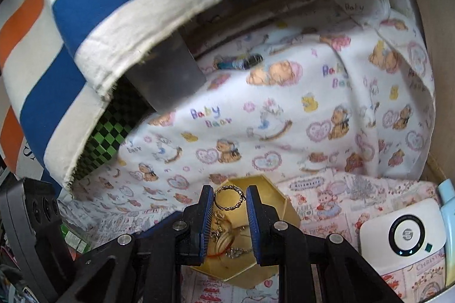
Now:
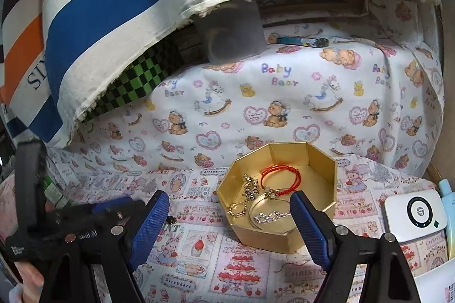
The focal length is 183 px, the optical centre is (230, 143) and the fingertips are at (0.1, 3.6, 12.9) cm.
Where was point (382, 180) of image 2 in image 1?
[362, 198]
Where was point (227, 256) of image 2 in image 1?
[200, 288]
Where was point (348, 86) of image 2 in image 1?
[294, 105]
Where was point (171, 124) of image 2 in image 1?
[143, 173]
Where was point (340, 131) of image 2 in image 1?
[303, 152]
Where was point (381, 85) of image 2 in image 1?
[341, 87]
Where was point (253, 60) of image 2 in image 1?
[183, 106]
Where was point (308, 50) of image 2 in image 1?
[236, 76]
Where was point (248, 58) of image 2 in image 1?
[182, 104]
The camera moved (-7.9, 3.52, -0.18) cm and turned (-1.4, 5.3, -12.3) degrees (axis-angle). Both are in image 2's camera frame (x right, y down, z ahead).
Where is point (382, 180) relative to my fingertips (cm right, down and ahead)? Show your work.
Match in image 1: (362, 198)
Lens distortion: too large to triangulate
Depth ≈ 16.7 cm
Right of the camera ≈ 19.1 cm
Down from the camera ≈ 4.7 cm
From the fingertips = (right, down, depth) - fingertips = (19.1, 4.7, 16.7) - (0.1, 3.6, 12.9) = (19.0, 1.1, 3.8) cm
Between the fingers? no
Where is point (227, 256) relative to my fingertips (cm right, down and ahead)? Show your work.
Match in image 1: (200, 288)
Lens distortion: too large to triangulate
Depth ≈ 15.7 cm
Right of the camera ≈ -0.3 cm
Down from the camera ≈ 11.2 cm
From the fingertips = (right, down, depth) - fingertips = (-0.3, 11.2, 15.7) - (0.1, 3.6, 12.9) = (-0.4, 7.6, 2.8) cm
Between the fingers? no
